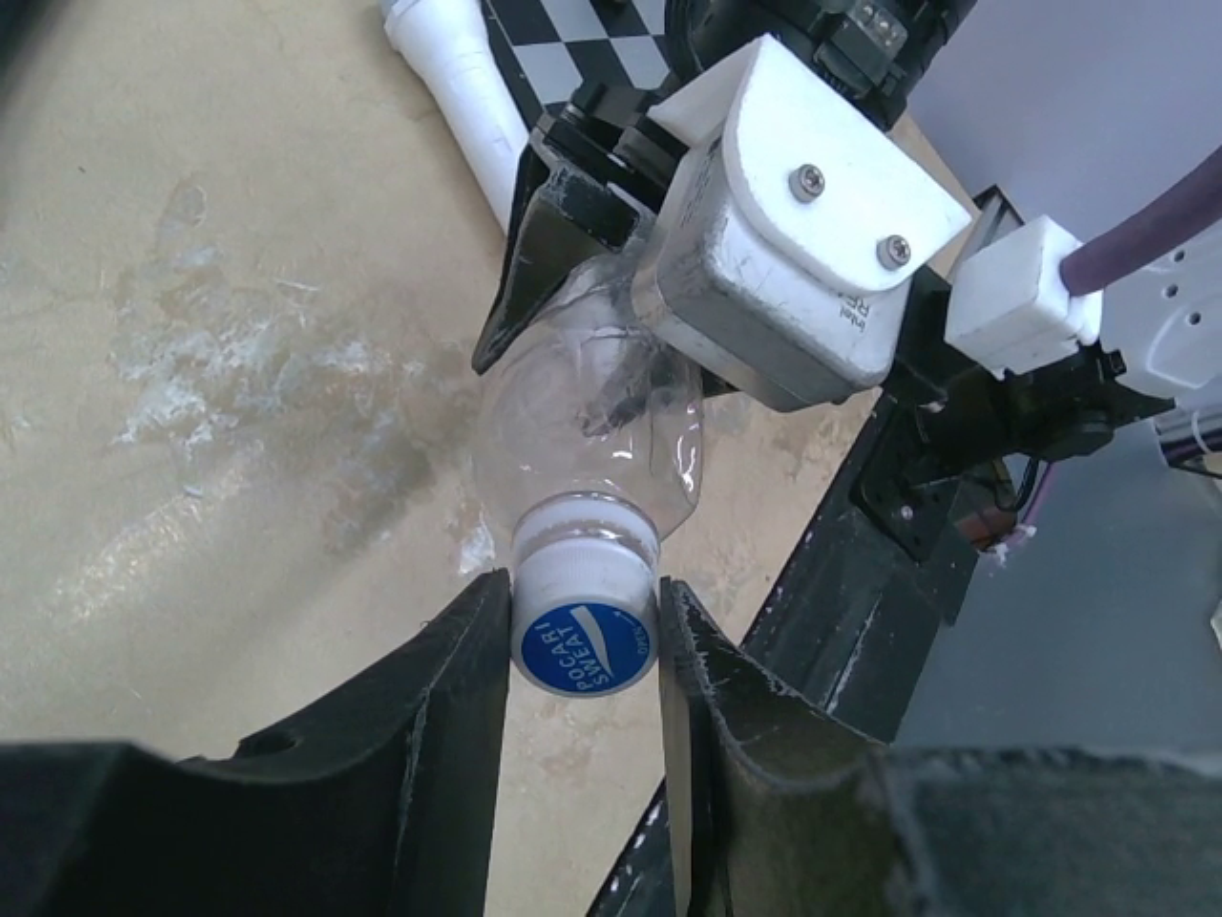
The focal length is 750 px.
<question>Is the bottle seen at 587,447 too broad to fit between fingers with a 2 cm opening?</question>
<answer>Yes.</answer>
<question>Tell me whether the bottle needs to go down or up in the image to reach the white cap seen at 583,587.</question>
<answer>Down.</answer>
